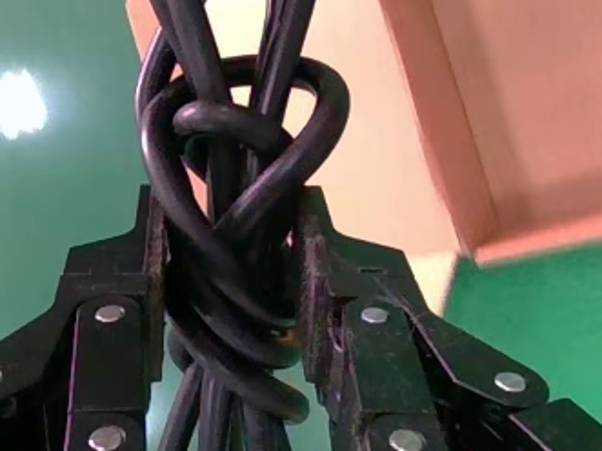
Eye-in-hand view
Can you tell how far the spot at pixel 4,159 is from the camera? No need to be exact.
678 millimetres
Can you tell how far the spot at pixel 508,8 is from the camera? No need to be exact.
474 millimetres
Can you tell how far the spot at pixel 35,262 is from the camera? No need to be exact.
684 millimetres
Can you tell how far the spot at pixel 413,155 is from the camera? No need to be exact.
478 millimetres
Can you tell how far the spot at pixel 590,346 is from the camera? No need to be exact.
493 millimetres
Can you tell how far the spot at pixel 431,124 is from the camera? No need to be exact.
469 millimetres
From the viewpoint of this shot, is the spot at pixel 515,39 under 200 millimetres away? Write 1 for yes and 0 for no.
0
